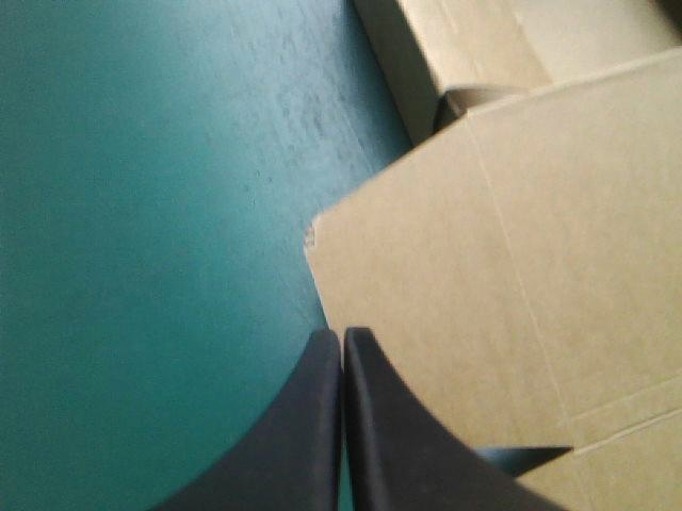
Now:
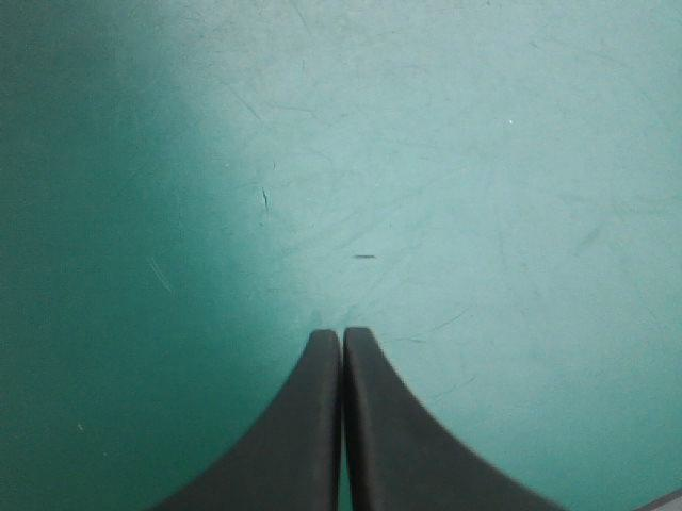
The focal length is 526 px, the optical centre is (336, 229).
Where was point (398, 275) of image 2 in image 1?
hidden
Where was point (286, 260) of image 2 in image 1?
hidden
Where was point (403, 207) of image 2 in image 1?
hidden
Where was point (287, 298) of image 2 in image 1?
hidden
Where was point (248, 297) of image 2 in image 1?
hidden
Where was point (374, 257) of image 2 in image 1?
hidden
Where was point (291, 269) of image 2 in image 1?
hidden
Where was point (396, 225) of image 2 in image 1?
hidden
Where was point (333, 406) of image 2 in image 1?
on the gripper
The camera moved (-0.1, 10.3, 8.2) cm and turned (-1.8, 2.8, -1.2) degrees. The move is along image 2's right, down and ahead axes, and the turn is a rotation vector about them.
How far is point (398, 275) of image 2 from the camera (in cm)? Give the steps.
Same point in image 1: hidden, so can't triangulate
Depth ≈ 22.0 cm
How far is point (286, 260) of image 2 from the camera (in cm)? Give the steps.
Same point in image 1: hidden, so can't triangulate
Depth ≈ 22.0 cm
